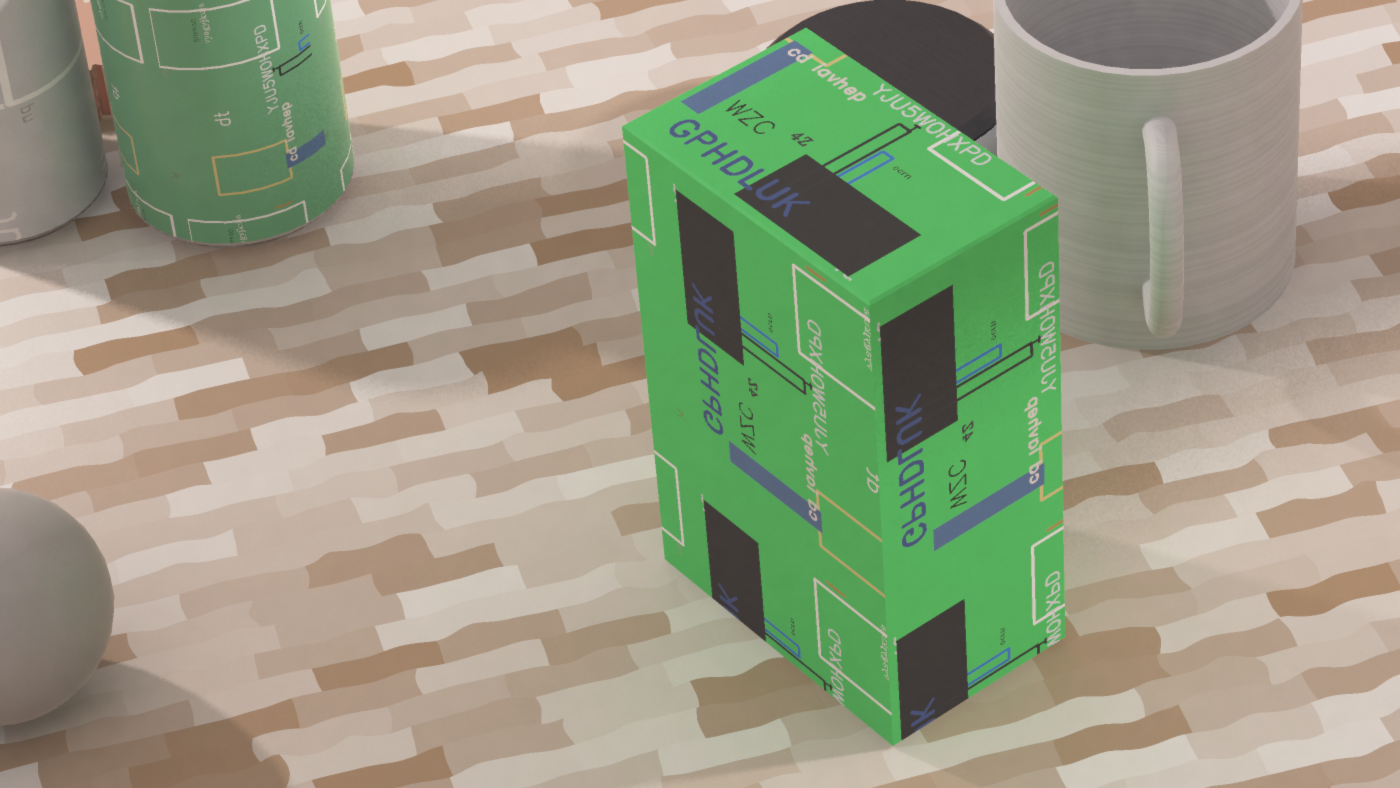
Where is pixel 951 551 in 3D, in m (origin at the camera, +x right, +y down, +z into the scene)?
(0.068, 0.043, 1.173)

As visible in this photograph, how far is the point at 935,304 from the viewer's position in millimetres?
1114

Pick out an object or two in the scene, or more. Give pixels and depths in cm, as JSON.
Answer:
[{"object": "box", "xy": [852, 378], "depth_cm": 112.2}]

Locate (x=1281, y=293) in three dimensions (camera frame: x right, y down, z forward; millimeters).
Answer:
(179, -31, 1335)

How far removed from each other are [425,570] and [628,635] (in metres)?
0.07

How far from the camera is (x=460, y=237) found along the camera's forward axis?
1.39 metres

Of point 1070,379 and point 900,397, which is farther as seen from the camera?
point 1070,379

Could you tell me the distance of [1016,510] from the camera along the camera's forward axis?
1183mm

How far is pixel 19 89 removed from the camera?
4.451 ft

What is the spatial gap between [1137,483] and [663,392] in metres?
0.15

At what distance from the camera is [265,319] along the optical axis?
1360mm

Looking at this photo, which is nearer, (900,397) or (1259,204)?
(900,397)

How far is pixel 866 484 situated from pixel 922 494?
0.059 feet

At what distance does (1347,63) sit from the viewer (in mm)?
1423

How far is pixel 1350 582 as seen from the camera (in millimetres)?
1239

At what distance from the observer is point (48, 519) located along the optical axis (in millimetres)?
1206

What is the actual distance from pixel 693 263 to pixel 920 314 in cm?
7.9

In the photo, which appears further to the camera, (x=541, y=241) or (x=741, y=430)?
(x=541, y=241)
